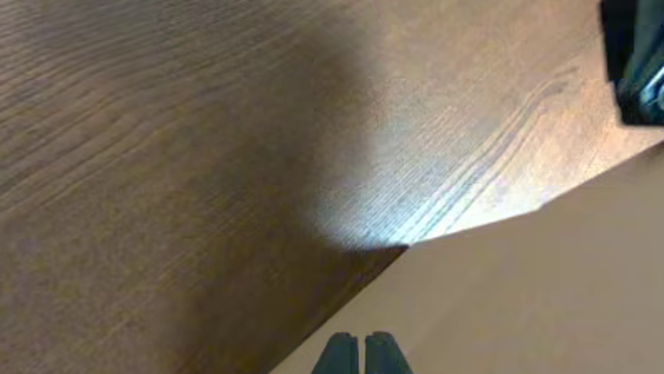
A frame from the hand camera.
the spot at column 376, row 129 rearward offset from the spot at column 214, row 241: 8.5 centimeters
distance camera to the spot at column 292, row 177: 31.7 centimeters
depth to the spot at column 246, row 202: 29.6 centimeters
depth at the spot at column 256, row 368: 27.6 centimeters
